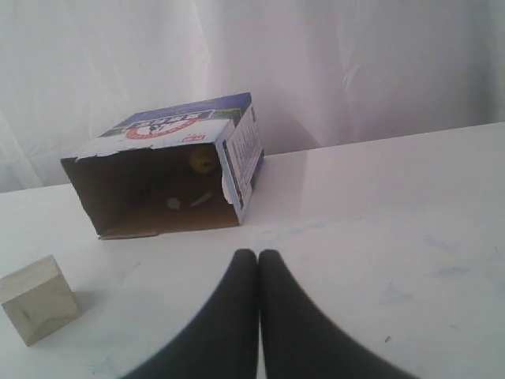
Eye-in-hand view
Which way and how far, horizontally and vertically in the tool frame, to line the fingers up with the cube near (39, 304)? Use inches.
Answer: Shift 9.3 in to the left and 8.5 in down.
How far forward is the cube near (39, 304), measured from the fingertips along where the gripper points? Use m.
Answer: It's 0.262 m.
